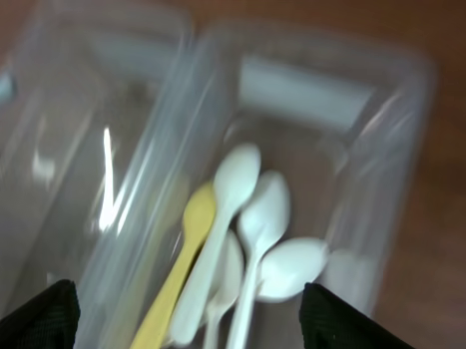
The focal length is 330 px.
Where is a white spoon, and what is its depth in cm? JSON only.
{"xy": [238, 169], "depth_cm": 24.5}
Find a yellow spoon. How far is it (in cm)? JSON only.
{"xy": [199, 213], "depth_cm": 24.6}
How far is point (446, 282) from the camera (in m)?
0.222
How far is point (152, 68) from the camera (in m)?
0.311
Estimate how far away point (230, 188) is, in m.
0.242
